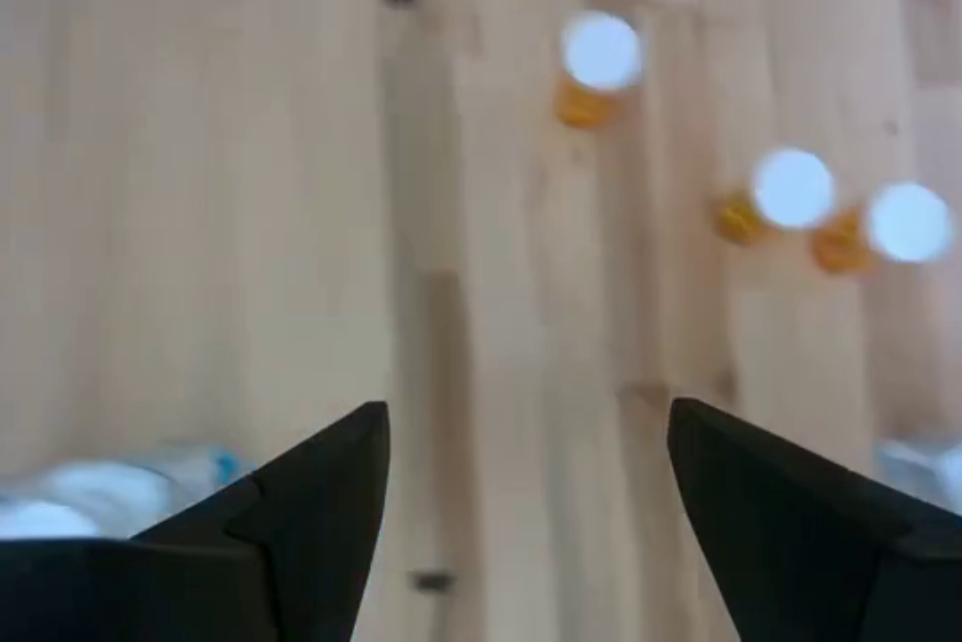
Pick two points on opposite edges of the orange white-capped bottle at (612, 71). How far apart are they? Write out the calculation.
Actual size ≈ 4.4 cm
Edges: (564, 67), (640, 74)
Apparent size = sqrt((640 - 564)^2 + (74 - 67)^2) = 76 px
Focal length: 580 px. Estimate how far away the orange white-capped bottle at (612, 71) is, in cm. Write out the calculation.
Depth = focal length * actual size / apparent size = 580 * 4.4 / 76 = 33.6 cm
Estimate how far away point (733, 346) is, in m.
0.39
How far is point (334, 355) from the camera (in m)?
0.39
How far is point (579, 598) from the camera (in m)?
0.38
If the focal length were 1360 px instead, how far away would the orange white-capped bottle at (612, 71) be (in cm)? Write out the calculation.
Depth = focal length * actual size / apparent size = 1360 * 4.4 / 76 = 78.7 cm
